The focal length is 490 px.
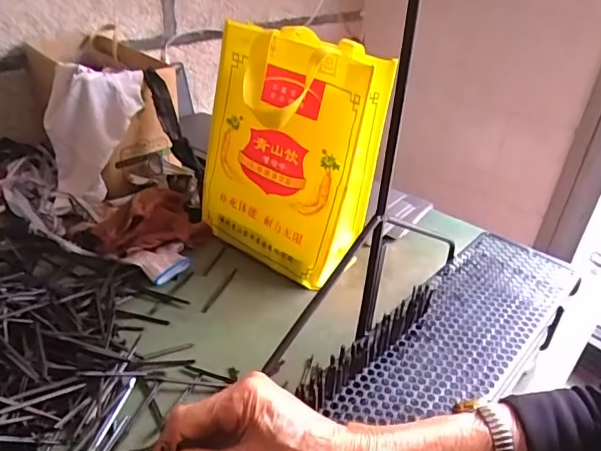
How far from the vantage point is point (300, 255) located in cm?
73.7

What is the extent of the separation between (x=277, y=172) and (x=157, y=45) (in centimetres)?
70.5

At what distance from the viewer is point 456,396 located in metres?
0.486

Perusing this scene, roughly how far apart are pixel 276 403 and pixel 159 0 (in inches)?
44.48

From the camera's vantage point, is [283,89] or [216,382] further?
[283,89]

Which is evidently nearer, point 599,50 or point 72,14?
point 72,14

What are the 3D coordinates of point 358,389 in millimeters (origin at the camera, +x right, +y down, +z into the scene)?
(58, 164, 486)

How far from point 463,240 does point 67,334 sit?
2.364ft

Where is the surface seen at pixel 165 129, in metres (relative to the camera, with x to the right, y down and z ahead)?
(-0.254, -0.180, 0.914)

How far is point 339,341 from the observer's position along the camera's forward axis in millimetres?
675

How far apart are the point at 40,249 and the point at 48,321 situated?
0.235 meters

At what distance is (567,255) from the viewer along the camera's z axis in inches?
60.94

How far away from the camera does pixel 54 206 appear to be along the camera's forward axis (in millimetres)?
881

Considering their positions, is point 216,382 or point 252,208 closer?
point 216,382

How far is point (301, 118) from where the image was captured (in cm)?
70.4

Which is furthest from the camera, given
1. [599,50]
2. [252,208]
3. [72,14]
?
[599,50]

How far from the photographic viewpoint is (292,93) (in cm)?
71.0

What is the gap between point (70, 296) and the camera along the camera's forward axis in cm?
66.7

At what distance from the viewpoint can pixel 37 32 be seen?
3.200 ft

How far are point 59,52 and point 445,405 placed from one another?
100.5cm

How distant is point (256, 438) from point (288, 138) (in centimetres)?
48.7

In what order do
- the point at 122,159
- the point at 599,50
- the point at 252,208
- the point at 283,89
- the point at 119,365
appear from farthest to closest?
the point at 599,50
the point at 122,159
the point at 252,208
the point at 283,89
the point at 119,365

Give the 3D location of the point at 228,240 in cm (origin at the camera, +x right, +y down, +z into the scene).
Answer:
(-12.4, 2.6, 84.5)
